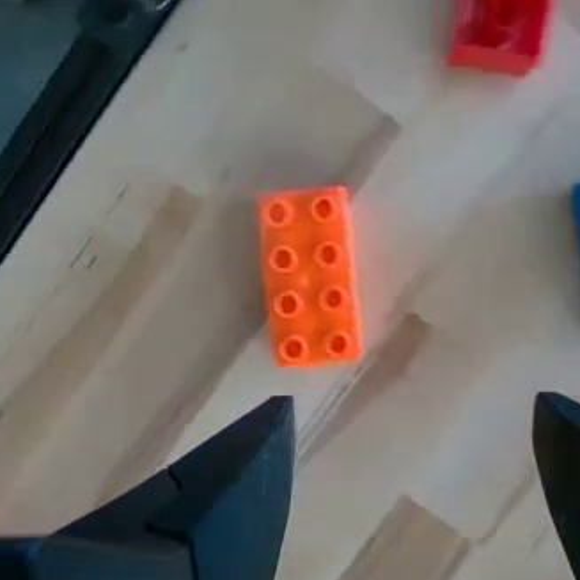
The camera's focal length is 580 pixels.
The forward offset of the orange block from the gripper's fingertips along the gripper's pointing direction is 10.4 cm.
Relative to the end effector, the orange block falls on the left.
